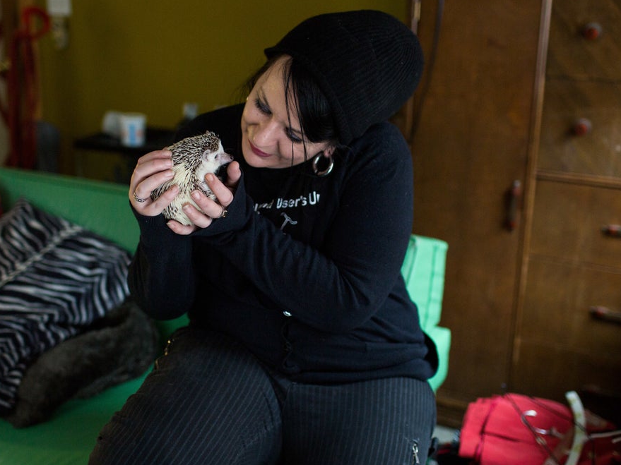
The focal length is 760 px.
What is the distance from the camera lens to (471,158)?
218cm

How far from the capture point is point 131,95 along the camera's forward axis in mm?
3393

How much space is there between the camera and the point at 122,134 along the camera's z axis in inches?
120

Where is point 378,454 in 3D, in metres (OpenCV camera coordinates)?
(0.11, 0.35, 1.21)

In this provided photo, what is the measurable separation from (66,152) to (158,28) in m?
0.83

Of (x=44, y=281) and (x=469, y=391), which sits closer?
(x=44, y=281)

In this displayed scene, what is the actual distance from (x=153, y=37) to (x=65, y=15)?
1.66 ft

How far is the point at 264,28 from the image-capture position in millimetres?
2971

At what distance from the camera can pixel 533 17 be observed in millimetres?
2016

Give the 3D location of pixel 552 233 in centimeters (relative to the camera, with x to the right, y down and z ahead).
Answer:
(68, 0, 217)

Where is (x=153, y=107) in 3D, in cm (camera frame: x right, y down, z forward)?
(-69, -55, 335)

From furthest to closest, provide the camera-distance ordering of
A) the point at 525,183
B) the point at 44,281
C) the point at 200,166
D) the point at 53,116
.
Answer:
the point at 53,116, the point at 525,183, the point at 44,281, the point at 200,166

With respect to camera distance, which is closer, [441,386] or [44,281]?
[44,281]

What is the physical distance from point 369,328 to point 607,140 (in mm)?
1056

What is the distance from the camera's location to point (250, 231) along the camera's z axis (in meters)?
1.23

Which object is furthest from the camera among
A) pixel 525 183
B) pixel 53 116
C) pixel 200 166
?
pixel 53 116

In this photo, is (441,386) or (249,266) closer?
(249,266)

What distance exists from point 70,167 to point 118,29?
746mm

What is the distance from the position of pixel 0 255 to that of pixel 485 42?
1376 mm

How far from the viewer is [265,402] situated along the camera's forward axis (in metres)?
1.30

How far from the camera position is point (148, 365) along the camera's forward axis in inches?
70.8

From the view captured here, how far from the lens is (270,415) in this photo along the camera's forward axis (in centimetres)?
130

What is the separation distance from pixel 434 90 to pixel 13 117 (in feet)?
6.49
